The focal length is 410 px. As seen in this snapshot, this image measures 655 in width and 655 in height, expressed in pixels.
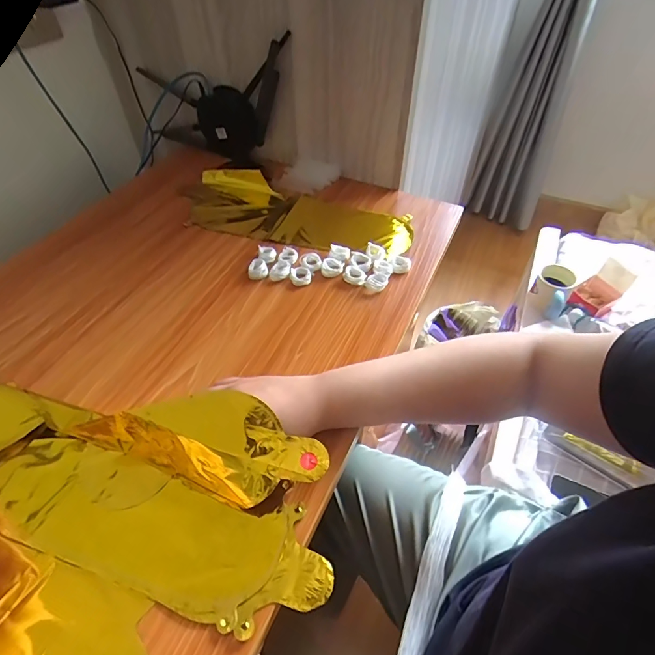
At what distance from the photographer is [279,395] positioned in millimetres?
382

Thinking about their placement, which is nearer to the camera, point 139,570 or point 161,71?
point 139,570

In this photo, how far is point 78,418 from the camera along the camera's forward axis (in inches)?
16.26

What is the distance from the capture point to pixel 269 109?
71.3 centimetres

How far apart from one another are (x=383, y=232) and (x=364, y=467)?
39.2cm

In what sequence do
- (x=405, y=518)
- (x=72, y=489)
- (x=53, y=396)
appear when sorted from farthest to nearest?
(x=405, y=518) > (x=53, y=396) > (x=72, y=489)

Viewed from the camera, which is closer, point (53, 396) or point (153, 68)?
point (53, 396)

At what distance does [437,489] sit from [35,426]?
49.7cm

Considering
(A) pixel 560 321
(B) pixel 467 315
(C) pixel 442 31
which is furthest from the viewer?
(B) pixel 467 315

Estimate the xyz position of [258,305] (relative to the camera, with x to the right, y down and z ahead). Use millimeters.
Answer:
(-87, -27, 524)

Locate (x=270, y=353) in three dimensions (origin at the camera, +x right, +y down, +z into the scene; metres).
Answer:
(-0.066, 0.031, 0.483)

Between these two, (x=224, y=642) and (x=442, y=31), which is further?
(x=442, y=31)

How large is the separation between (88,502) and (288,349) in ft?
0.80

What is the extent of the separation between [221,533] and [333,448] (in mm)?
121

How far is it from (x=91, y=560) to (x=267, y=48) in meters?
0.69

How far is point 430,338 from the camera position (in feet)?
3.96

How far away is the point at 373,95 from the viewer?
2.087 ft

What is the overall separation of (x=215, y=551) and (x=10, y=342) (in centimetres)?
35.2

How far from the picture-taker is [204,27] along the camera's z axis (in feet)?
2.21

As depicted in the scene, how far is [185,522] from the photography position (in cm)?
35.9

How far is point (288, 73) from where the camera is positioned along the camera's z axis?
26.18 inches

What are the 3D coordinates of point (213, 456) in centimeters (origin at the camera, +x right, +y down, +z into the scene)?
(-9.8, 11.2, 35.5)

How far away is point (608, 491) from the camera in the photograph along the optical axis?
0.71 metres
